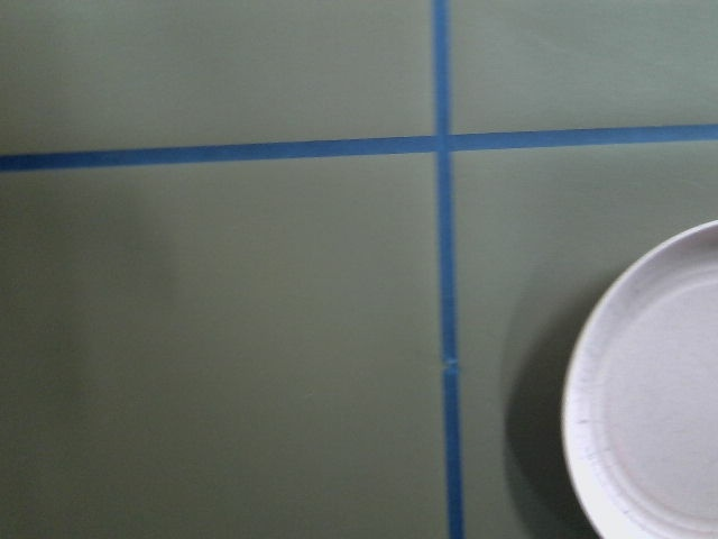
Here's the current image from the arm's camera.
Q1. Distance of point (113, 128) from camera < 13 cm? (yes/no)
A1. No.

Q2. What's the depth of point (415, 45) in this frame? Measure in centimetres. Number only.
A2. 31.6

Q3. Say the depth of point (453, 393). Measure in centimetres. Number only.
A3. 32.3

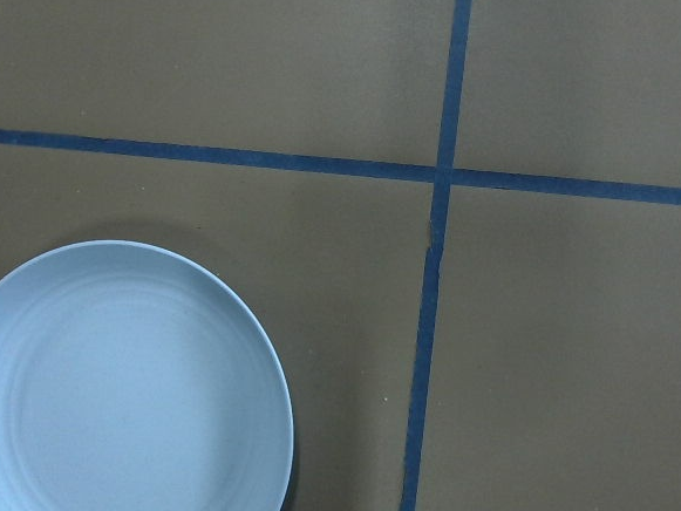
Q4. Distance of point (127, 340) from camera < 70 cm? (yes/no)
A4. Yes.

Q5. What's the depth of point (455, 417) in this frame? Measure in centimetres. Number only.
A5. 33.4

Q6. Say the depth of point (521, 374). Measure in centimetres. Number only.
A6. 33.0

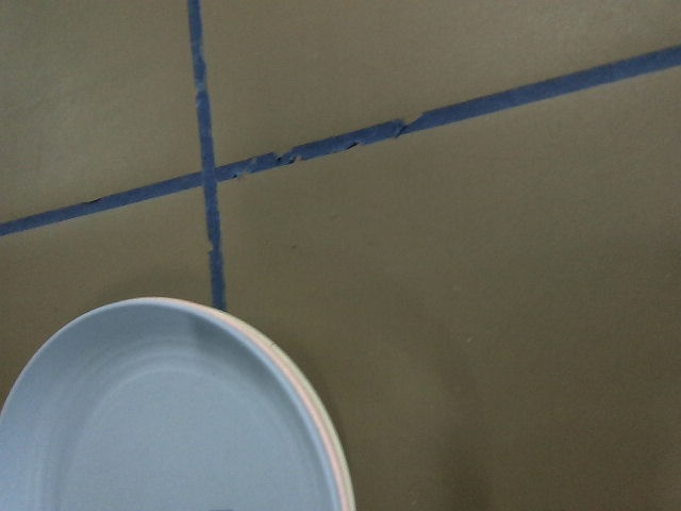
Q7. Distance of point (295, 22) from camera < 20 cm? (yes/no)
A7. No.

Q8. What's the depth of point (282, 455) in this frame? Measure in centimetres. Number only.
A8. 25.9

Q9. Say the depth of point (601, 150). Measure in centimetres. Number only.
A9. 24.3

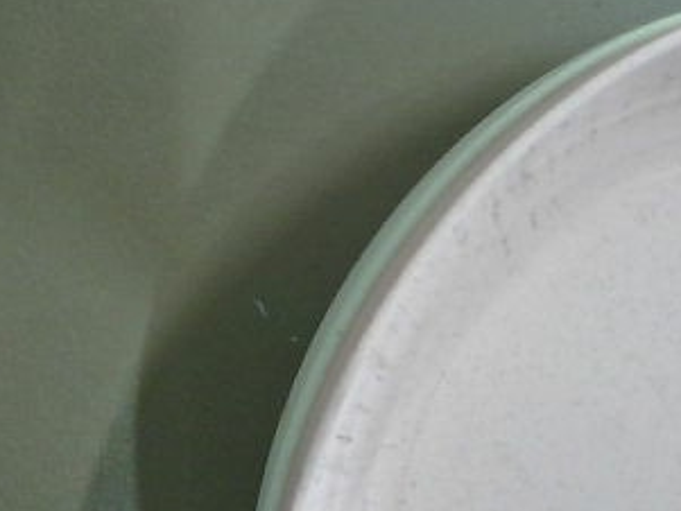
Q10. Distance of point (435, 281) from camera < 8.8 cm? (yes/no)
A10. No.

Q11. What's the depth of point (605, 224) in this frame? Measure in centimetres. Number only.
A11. 22.2

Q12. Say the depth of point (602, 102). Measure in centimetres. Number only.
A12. 19.9

